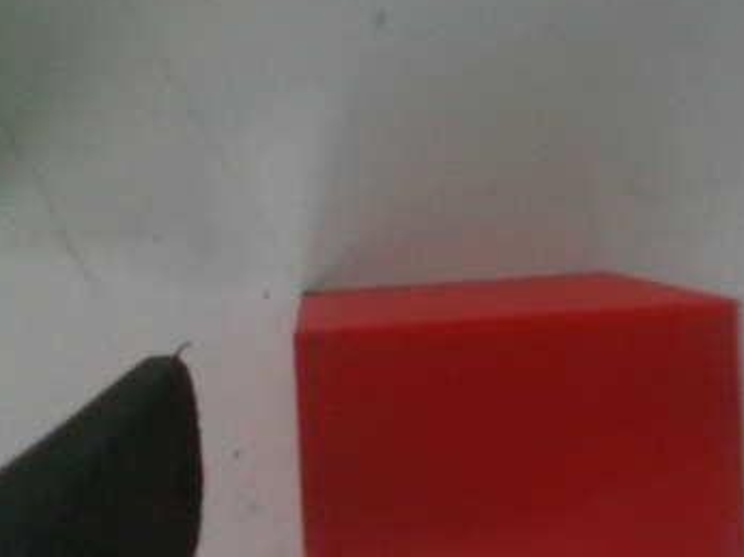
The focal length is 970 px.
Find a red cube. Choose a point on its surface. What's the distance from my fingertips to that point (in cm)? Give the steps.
Where the fingertips would meet: pixel (494, 424), depth ≈ 11.9 cm
Red cube: pixel (517, 418), depth ≈ 10.9 cm
Ahead = object depth − fingertip depth = 10.9 − 11.9 = -1.0 cm
Right of the fingertips ≈ 0.2 cm
Down from the fingertips ≈ -0.3 cm
Straight-line distance = √(ahead² + right² + down²) = √((-1.0)² + 0.2² + (-0.3)²) = 1.1 cm
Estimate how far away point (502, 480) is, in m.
0.108
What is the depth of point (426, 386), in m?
0.107
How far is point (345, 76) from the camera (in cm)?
16.2
